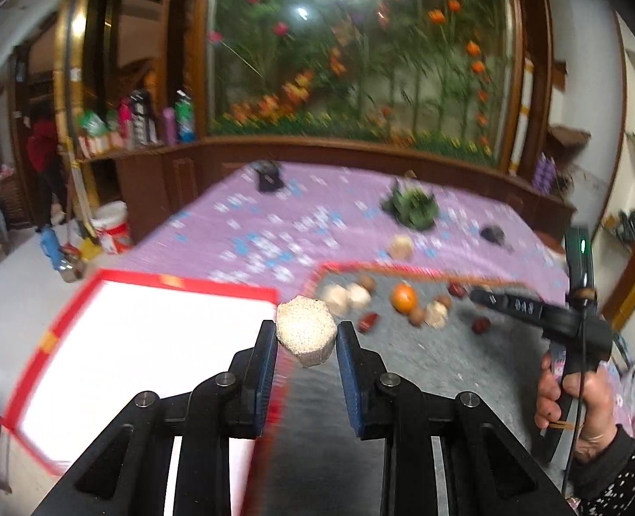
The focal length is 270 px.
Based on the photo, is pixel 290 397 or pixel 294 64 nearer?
pixel 290 397

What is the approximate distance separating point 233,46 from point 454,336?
1643 millimetres

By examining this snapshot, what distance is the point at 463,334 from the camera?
0.288 meters

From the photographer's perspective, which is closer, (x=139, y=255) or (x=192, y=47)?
(x=139, y=255)

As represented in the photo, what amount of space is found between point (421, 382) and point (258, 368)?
213mm

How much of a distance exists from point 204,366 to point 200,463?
21.1 cm

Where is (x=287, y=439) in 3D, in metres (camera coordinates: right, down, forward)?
(-0.023, 0.146, 0.180)

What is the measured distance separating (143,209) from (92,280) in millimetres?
1513

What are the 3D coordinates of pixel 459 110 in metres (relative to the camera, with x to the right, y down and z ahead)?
(0.824, -0.851, 1.222)

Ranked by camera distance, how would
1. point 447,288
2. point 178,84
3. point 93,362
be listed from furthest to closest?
point 178,84 > point 447,288 > point 93,362

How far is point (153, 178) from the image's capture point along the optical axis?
1.345m

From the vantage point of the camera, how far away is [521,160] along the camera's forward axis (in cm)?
130.0

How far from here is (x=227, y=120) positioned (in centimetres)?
136.2

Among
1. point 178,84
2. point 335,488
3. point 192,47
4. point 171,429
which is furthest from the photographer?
point 178,84

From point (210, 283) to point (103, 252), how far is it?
2057mm

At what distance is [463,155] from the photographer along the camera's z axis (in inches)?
51.87

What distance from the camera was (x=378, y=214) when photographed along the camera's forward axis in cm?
56.0

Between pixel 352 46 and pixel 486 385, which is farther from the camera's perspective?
pixel 352 46

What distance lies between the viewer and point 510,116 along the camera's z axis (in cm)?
110.8

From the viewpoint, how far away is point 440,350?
0.268 metres

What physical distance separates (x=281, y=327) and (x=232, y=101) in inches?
62.75

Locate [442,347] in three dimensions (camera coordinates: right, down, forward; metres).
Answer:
(0.144, 0.101, 0.271)

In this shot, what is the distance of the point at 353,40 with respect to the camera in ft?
3.442
